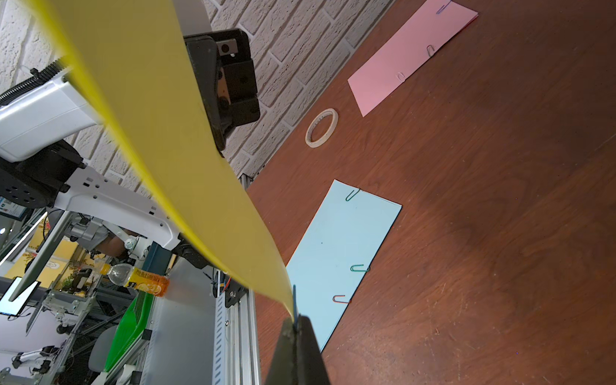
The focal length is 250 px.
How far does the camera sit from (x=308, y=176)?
51.5cm

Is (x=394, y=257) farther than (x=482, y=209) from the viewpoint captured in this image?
Yes

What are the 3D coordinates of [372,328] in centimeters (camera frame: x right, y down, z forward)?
(7.1, 14.0, 28.1)

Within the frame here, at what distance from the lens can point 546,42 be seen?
0.926 ft

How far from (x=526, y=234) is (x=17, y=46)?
3.074 ft

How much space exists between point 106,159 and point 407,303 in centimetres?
81.0

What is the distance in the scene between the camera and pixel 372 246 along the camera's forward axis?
0.327 m

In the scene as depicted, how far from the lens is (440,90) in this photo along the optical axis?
1.190ft

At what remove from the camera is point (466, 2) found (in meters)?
0.402

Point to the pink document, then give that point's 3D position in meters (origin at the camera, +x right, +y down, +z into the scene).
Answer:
[409,48], at (0.182, -0.241, 0.454)

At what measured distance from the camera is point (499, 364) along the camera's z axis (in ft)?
0.655

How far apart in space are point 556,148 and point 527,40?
5.79 inches

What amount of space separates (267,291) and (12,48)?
82.8 centimetres

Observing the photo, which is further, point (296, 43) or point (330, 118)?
point (296, 43)

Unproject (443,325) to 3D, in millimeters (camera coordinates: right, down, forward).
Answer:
(124, 114, 237)

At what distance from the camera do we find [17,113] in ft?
0.894

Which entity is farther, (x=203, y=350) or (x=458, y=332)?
(x=203, y=350)

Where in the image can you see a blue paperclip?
(294,302)

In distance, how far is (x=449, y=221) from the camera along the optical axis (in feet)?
0.896
